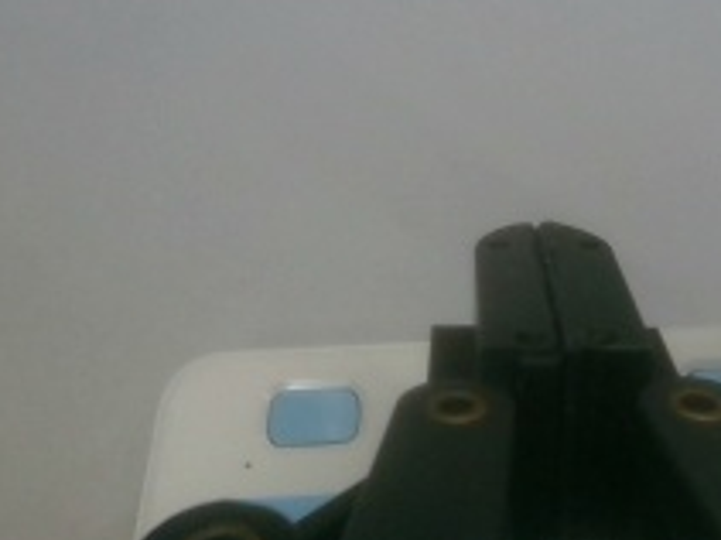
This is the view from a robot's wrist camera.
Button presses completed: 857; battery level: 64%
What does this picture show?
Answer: A closed black gripper is held over a white object with rounded corners and blue button-like patches, against a plain grey background.
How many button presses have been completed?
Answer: 857 button presses have been completed.
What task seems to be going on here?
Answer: The gripper seems to be reaching over a white device, perhaps to press a button or pick it up, though the exact task isn't clear.
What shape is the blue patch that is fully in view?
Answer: It is a rectangle with rounded corners.
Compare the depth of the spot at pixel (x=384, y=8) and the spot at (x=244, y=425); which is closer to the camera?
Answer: the spot at (x=244, y=425)
